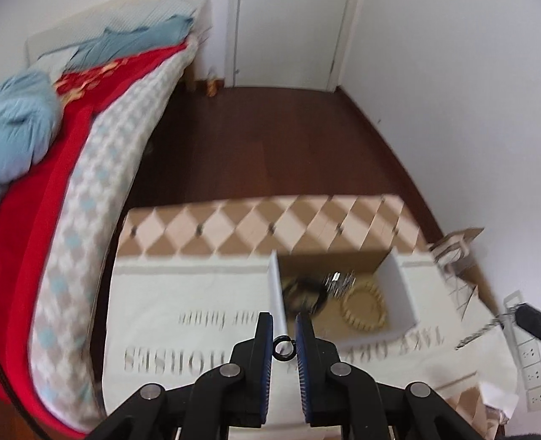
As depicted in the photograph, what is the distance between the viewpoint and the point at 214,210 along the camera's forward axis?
454 mm

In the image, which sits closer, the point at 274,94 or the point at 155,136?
the point at 155,136

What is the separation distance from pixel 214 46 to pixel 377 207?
1.886 metres

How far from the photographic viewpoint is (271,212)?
462mm

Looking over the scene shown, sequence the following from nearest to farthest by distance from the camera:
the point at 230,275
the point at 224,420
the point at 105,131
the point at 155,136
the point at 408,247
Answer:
the point at 224,420, the point at 230,275, the point at 408,247, the point at 105,131, the point at 155,136

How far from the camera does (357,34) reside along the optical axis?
1559mm

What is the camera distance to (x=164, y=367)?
27.7 cm

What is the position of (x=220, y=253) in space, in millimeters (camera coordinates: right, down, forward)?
(-78, 52, 398)

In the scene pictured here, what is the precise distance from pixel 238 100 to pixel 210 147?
66.6 cm

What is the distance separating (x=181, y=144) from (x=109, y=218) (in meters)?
1.008

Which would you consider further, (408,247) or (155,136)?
(155,136)

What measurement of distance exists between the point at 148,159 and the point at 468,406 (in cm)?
155.3

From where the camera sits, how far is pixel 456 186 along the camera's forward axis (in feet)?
2.947

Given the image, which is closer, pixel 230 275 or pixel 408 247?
pixel 230 275

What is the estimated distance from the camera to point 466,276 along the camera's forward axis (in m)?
0.760

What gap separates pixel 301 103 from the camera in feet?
5.972

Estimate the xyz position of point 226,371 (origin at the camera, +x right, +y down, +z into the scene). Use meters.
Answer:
(-0.015, 0.049, 0.073)

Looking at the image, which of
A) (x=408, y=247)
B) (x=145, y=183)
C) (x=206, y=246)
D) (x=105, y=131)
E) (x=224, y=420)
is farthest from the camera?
(x=145, y=183)

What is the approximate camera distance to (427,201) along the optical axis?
43.49 inches

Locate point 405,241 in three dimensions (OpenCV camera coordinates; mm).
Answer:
(261, 35, 452)

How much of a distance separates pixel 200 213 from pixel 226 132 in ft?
3.746

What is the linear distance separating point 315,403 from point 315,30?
7.345 ft

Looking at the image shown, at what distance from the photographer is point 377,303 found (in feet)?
1.184
